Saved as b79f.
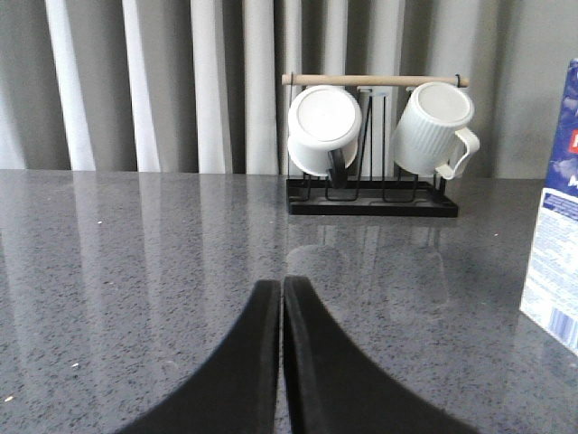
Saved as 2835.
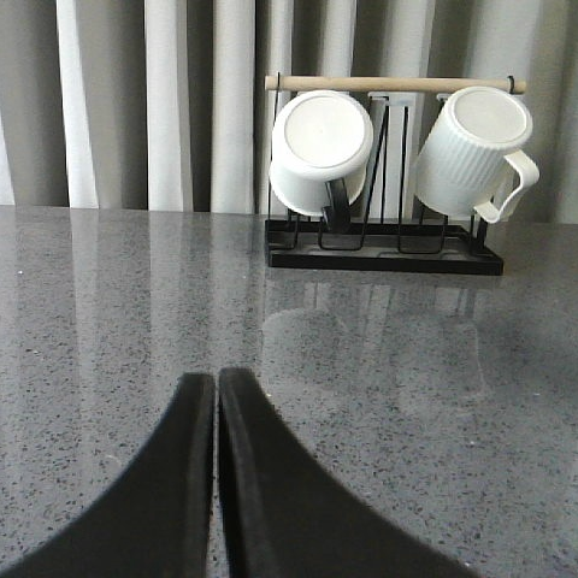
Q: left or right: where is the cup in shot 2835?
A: right
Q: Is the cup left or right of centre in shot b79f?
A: right
